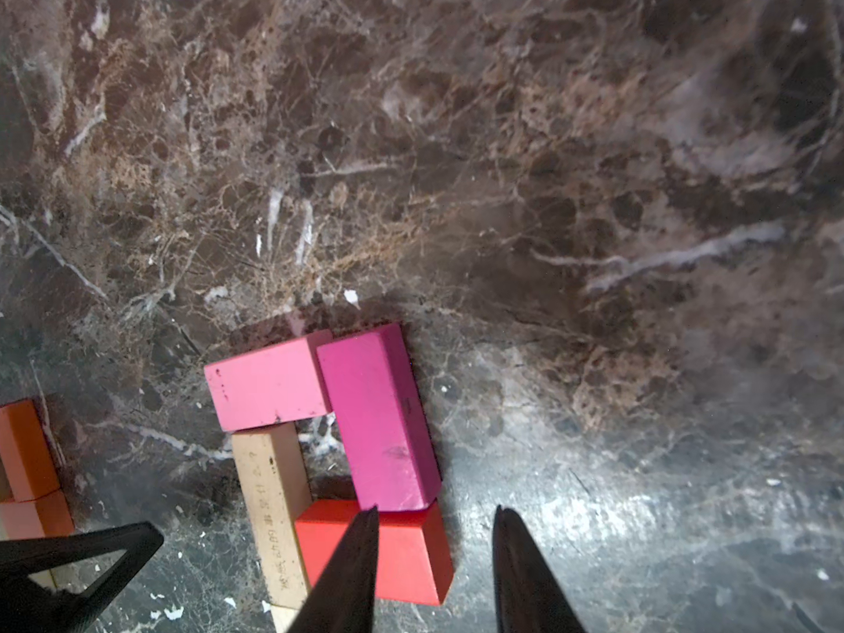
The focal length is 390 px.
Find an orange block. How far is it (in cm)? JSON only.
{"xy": [21, 459], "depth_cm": 25.6}
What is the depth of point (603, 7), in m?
0.10
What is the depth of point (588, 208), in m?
0.11
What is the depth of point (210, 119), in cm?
16.6
